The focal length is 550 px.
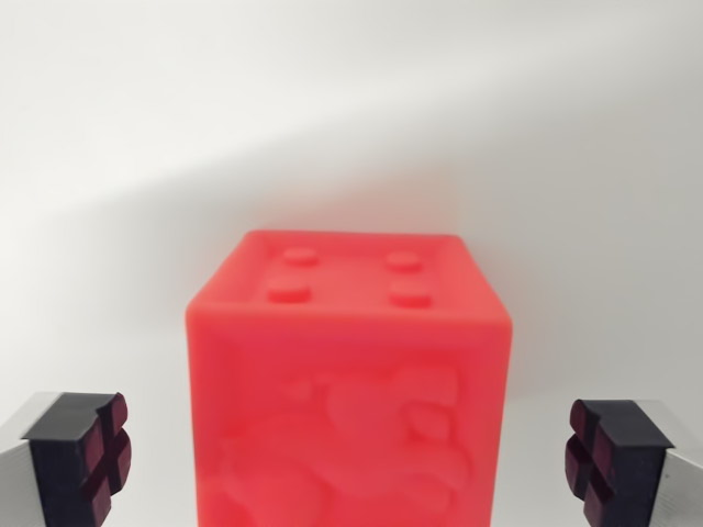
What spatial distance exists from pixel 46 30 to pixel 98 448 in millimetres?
91

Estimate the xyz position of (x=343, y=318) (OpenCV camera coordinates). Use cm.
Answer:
(-0.3, 0.9, 9.4)

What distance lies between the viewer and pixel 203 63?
12.6 cm

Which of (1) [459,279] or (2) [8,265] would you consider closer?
(1) [459,279]

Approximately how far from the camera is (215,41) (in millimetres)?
124

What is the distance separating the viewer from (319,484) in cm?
10.2

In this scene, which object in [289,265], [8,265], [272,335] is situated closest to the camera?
[272,335]

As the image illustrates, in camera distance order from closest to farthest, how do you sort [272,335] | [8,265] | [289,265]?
[272,335]
[289,265]
[8,265]

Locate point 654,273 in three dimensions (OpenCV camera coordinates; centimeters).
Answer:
(7.4, 0.2, 14.1)

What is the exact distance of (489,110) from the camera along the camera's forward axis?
0.129 metres

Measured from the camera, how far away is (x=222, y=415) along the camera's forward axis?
97mm

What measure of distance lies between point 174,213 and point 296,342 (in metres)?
0.060

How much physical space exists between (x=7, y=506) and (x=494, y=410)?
78 mm

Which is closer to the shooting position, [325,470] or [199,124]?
[325,470]

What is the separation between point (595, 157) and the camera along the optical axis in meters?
0.132

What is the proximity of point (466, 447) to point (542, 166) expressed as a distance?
0.070 metres

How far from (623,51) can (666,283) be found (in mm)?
58

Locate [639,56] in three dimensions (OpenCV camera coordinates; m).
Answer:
(0.063, -0.047, 0.126)

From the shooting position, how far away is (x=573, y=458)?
0.351 feet

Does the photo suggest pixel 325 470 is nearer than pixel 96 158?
Yes

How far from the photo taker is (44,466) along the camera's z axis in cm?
8.9

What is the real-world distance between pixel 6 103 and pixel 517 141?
118 mm

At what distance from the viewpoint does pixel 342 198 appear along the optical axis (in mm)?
135
